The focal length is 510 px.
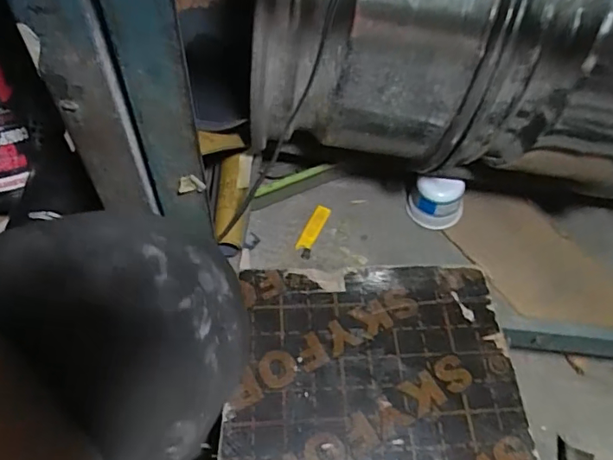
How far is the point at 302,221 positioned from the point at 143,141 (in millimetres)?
501

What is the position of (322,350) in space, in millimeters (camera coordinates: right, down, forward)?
(18, 134, 564)

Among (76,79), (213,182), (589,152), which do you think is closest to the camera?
(76,79)

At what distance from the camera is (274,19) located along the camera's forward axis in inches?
17.98

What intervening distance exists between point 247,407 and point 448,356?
0.743 ft

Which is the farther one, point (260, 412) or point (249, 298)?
point (249, 298)

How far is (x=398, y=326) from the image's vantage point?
23.04 inches

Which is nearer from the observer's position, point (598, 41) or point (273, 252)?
point (598, 41)

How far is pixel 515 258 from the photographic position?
0.840 metres

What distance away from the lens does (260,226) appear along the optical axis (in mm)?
863

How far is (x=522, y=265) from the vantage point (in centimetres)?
83.2

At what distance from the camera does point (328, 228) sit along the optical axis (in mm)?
852

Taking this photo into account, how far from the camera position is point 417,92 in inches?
20.21

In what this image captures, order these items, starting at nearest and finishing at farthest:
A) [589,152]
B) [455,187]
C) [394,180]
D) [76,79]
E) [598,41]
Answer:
[76,79] < [598,41] < [589,152] < [455,187] < [394,180]

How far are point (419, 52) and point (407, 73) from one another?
0.024m

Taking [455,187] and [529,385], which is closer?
[529,385]

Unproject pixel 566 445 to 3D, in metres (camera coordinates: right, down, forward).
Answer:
(0.357, 0.296, 0.693)

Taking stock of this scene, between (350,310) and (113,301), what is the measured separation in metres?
0.411

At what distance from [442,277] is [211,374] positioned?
439 millimetres

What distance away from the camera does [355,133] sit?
607mm

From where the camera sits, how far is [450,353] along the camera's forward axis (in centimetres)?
56.9

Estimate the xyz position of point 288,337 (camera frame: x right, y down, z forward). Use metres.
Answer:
(-0.020, 0.120, 0.566)

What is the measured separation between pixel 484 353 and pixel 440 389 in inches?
2.76
